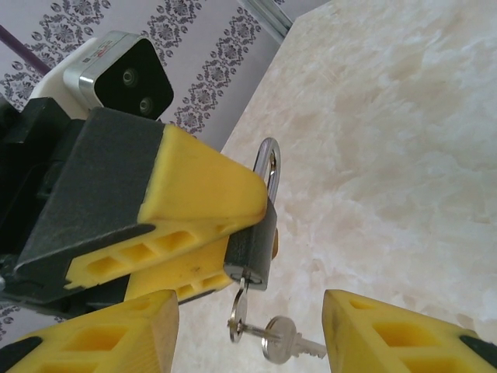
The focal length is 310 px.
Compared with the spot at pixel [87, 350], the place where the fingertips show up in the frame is higher.
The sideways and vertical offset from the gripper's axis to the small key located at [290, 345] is 1.5 centimetres right and 2.9 centimetres down.
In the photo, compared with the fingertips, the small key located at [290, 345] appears lower.
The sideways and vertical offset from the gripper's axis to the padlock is 0.0 centimetres right and 1.4 centimetres up.
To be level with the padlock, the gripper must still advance 1.1 centimetres.
